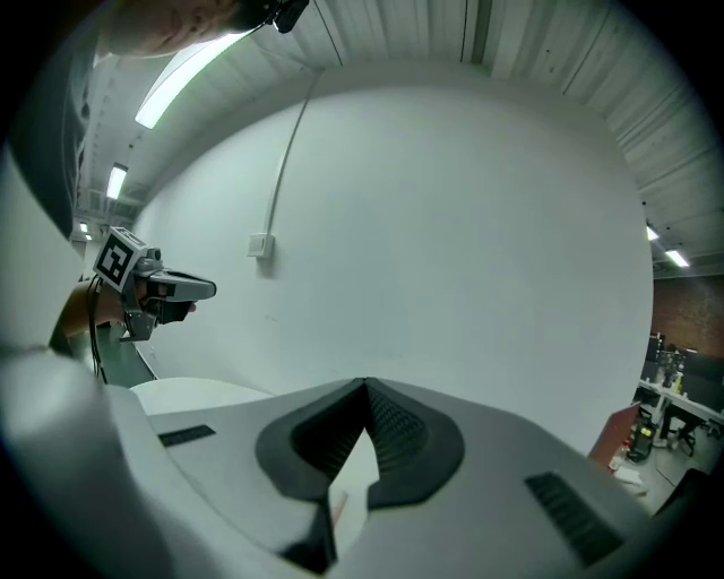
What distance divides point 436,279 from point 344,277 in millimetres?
271

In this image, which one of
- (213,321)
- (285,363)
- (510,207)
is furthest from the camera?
(213,321)

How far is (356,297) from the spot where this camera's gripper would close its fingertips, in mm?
404

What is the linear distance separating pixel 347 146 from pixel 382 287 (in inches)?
22.05

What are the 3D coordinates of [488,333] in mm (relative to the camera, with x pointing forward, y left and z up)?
(418, -357, -112)

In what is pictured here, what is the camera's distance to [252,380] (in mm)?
607

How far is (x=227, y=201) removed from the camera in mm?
670

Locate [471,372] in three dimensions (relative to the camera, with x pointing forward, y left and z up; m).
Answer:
(0.426, -0.317, -0.232)

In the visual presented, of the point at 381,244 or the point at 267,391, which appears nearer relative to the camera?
the point at 381,244

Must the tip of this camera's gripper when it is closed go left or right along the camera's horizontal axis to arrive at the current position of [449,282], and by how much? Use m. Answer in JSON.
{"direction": "right", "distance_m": 0.249}

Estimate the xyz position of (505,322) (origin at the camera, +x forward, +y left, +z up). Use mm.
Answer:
(406, -410, -84)

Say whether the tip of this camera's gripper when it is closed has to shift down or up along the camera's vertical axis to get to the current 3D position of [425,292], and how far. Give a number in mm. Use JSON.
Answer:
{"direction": "up", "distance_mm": 58}

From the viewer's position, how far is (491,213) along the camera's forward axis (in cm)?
41.6

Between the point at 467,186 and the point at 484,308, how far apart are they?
0.381 m

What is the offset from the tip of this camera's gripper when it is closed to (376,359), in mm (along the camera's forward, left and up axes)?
(386, -44, -143)

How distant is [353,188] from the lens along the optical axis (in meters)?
0.517

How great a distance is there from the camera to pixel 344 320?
51.6 cm

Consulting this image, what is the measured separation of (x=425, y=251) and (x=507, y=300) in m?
0.282

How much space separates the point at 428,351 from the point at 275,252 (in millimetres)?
619

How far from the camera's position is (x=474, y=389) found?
42.1 centimetres

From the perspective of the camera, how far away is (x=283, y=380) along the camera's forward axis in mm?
570

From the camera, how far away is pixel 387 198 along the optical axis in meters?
0.491

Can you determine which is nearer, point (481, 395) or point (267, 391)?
point (481, 395)

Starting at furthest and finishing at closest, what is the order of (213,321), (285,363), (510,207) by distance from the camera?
(213,321)
(285,363)
(510,207)

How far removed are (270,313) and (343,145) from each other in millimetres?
705

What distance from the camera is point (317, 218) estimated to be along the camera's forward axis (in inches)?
21.46
